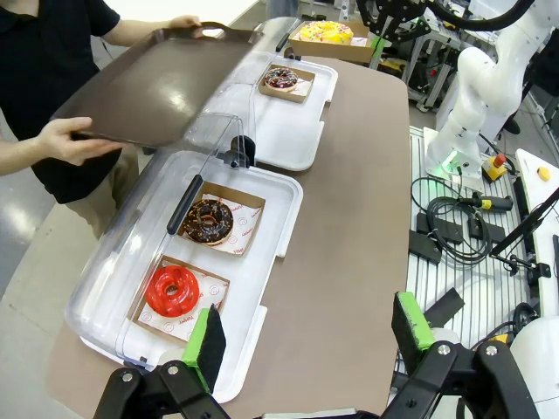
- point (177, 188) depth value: 638 millimetres
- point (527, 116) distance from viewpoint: 2652 millimetres
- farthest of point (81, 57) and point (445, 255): Point (445, 255)
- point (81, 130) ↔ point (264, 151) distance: 403 millimetres
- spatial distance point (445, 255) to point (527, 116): 3223 millimetres
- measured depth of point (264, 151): 717 millimetres
